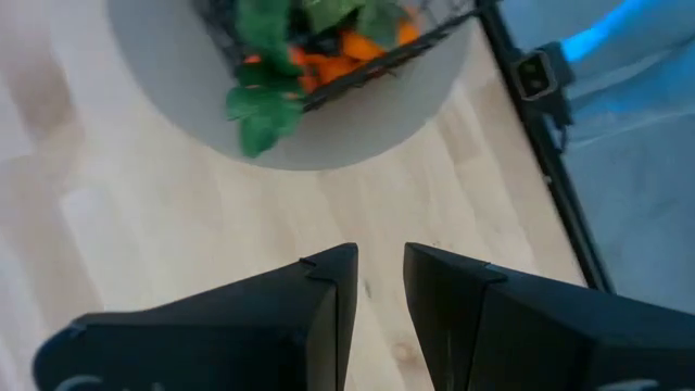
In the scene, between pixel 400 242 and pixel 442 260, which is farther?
pixel 400 242

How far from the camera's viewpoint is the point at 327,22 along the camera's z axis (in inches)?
9.95

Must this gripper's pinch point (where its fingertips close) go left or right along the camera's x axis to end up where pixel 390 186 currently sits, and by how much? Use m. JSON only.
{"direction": "right", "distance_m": 0.032}

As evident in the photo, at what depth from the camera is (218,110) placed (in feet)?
1.16

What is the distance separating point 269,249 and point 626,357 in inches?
13.04

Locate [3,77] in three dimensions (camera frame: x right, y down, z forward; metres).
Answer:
(-0.327, -0.115, 0.329)

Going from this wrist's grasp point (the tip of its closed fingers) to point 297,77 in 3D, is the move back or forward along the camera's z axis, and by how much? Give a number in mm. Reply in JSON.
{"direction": "forward", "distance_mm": 102}

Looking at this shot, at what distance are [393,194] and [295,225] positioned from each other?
0.348ft

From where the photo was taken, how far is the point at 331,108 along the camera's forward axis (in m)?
0.37

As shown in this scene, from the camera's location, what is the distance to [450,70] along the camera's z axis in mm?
393

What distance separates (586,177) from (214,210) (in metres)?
1.20

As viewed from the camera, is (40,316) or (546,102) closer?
(40,316)

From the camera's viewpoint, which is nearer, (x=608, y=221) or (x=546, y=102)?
(x=546, y=102)

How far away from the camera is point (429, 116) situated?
0.38m

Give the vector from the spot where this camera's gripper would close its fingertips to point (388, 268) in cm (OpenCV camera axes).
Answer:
(2.8, 5.2, 25.2)

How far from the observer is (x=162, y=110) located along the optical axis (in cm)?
34.6

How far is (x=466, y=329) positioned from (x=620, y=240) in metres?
1.36

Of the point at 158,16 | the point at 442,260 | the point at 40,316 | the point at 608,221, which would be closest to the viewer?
the point at 442,260

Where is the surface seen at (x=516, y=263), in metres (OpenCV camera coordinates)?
(0.180, 0.069, 0.380)

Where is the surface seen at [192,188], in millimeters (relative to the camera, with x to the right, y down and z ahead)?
(-155, -11, 344)

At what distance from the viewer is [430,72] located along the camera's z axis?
389mm

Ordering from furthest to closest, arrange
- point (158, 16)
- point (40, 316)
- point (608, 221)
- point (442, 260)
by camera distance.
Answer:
point (608, 221) → point (158, 16) → point (40, 316) → point (442, 260)

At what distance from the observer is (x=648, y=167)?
1.16m

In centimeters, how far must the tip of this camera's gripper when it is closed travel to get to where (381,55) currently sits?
21.6

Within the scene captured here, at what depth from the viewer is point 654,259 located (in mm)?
1124

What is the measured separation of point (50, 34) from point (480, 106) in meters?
0.45

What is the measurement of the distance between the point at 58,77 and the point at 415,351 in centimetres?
44.3
